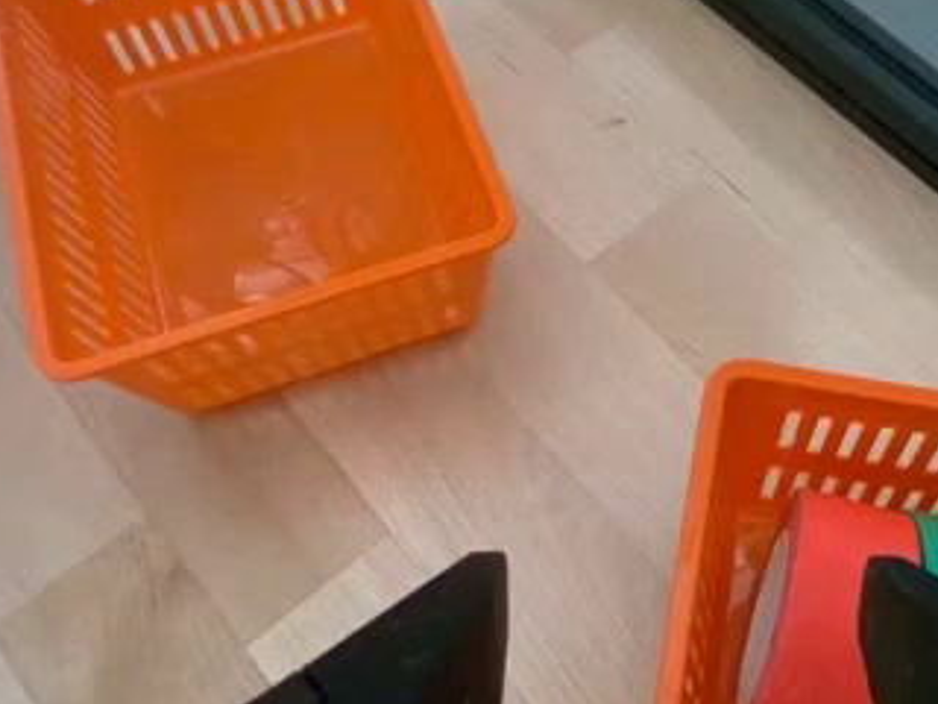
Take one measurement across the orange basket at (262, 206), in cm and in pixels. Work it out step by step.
Physical span ≈ 11.3 cm
Edges: (9, 180), (470, 110)
Apparent span = √((470 − 9)² + (180 − 110)²) = 466 px
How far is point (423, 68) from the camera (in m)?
0.262
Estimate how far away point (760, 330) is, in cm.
27.9
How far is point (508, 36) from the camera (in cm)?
32.3
